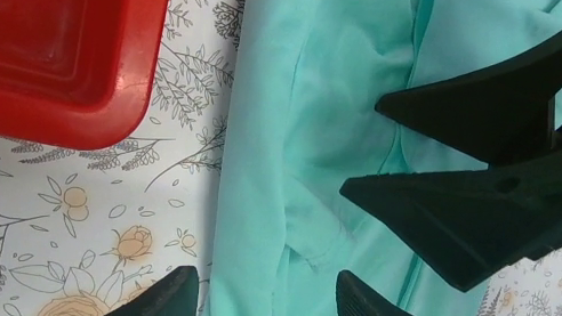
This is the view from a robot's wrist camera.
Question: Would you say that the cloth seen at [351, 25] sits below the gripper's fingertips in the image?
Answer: No.

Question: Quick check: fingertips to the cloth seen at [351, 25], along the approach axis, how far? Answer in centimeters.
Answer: It's 16.0 centimeters.

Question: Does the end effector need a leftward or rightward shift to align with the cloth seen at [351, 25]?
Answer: Right, as far as I can tell.

